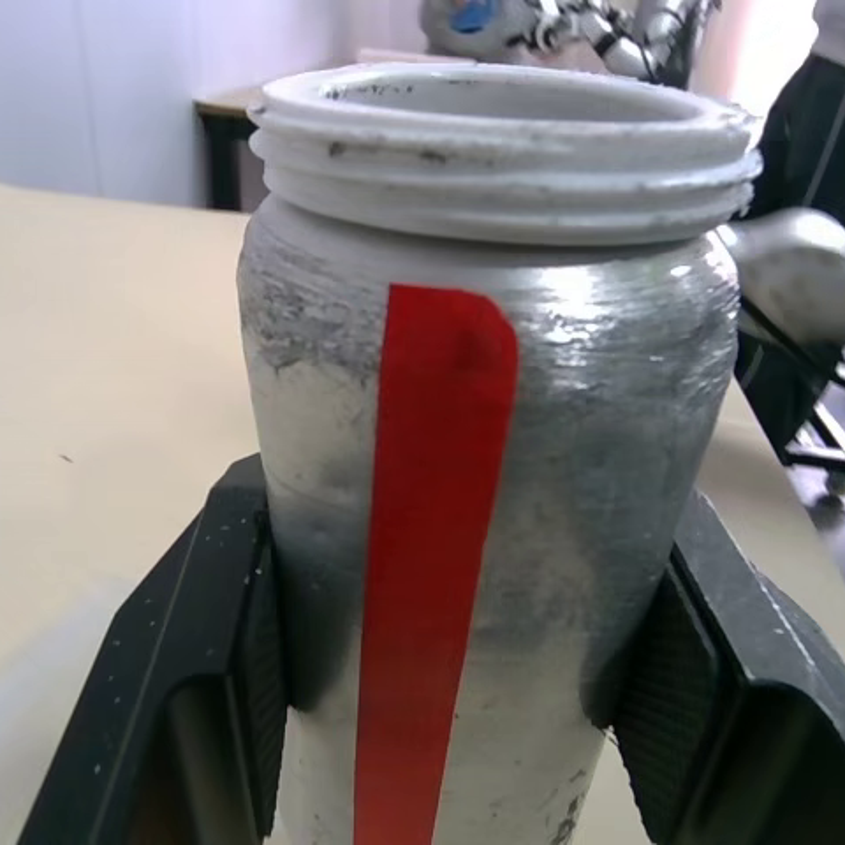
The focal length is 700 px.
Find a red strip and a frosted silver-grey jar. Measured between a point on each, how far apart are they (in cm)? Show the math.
Red strip: pixel (402, 678), depth ≈ 6.6 cm
Frosted silver-grey jar: pixel (488, 286), depth ≈ 5.4 cm
Gap across the image ≈ 3.5 cm
Depth gap = 6.6 - 5.4 = 1.2 cm
Total distance = sqrt(gap across the image^2 + depth gap^2) = sqrt(3.5^2 + 1.2^2) = 3.7 cm
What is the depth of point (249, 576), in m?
0.066
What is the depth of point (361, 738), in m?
0.072
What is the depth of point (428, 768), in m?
0.072
